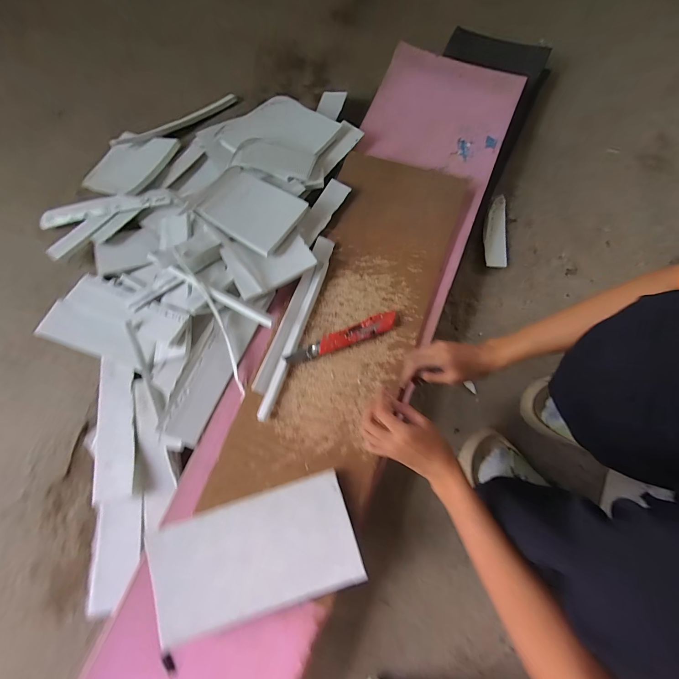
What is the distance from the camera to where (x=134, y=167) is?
0.60m

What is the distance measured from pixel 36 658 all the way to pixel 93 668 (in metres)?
0.12

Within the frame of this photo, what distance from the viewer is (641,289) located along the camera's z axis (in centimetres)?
31.7

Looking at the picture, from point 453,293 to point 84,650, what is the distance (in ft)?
2.65

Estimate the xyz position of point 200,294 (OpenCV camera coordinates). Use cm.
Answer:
(-22.3, -7.2, 49.2)

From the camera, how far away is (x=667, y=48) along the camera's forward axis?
74.4 cm

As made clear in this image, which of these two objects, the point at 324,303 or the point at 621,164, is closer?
the point at 324,303

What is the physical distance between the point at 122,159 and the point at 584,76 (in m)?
1.04

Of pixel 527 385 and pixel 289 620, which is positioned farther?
pixel 527 385

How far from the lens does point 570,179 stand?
0.64 m

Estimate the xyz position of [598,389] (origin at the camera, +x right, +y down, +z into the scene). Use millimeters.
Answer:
(363, 70, 430)

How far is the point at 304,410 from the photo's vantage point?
1.550ft

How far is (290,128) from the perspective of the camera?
23.37 inches

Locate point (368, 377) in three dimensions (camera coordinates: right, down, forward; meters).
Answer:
(0.045, 0.060, 0.482)

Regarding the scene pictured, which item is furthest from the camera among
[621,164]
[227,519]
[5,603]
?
[621,164]

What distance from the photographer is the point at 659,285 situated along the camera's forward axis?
304 millimetres

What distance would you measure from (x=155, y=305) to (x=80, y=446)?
269 mm

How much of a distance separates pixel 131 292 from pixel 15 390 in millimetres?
265

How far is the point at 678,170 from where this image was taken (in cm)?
62.7

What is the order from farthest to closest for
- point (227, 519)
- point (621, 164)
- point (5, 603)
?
point (621, 164) → point (5, 603) → point (227, 519)

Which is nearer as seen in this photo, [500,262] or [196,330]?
[196,330]

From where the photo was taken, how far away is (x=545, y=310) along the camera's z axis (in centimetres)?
56.6

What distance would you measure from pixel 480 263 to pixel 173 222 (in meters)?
0.58
